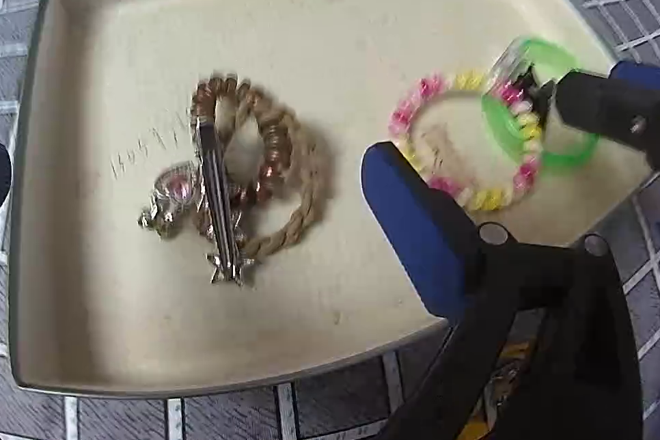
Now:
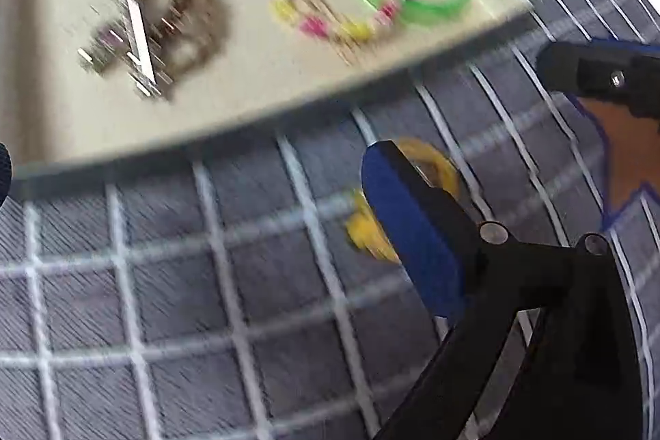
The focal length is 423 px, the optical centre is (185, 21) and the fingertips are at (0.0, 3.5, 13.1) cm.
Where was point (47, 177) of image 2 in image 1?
[93, 393]
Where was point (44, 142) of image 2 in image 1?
[88, 335]
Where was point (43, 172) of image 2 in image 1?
[88, 388]
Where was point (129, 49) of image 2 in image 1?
[204, 214]
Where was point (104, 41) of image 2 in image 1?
[170, 194]
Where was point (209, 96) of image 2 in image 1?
[304, 286]
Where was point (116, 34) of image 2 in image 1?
[187, 185]
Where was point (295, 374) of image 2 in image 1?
out of view
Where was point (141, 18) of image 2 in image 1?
[220, 172]
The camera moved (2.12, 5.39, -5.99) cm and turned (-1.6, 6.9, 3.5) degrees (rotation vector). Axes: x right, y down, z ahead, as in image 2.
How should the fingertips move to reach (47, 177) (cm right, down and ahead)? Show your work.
Same point in image 1: (93, 393)
Lens distortion: too large to triangulate
Depth by eye ≈ 15.2 cm
Right of the camera ≈ -5.4 cm
Down from the camera ≈ 6.2 cm
Offset = (right, down, depth) - fingertips = (-5.4, 6.2, 15.2) - (0.0, 3.5, 13.1) = (-5.4, 2.7, 2.1) cm
Between the fingers? no
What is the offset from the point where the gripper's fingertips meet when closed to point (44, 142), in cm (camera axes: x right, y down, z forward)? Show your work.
Same point in image 1: (88, 335)
Lens distortion: too large to triangulate
Depth by eye ≈ 18.8 cm
Right of the camera ≈ -6.7 cm
Down from the camera ≈ 5.8 cm
Offset = (right, down, depth) - fingertips = (-6.7, 5.8, 18.8) - (0.0, 3.5, 13.1) = (-6.7, 2.3, 5.7) cm
Between the fingers? no
